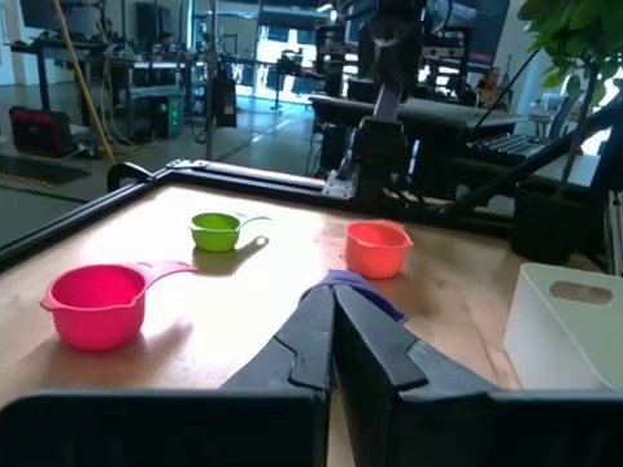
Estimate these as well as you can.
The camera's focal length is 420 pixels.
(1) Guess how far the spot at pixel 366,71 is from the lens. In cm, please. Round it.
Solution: It's roughly 52 centimetres from the lens.
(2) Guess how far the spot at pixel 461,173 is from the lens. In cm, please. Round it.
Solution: It's roughly 106 centimetres from the lens.
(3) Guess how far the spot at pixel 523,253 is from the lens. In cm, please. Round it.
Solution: It's roughly 69 centimetres from the lens.
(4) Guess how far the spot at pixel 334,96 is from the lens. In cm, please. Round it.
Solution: It's roughly 129 centimetres from the lens.
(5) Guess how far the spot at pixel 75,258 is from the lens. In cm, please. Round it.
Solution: It's roughly 49 centimetres from the lens.
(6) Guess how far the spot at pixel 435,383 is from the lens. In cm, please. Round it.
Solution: It's roughly 6 centimetres from the lens.
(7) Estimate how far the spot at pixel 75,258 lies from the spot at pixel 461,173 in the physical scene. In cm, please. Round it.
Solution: That's roughly 89 centimetres.
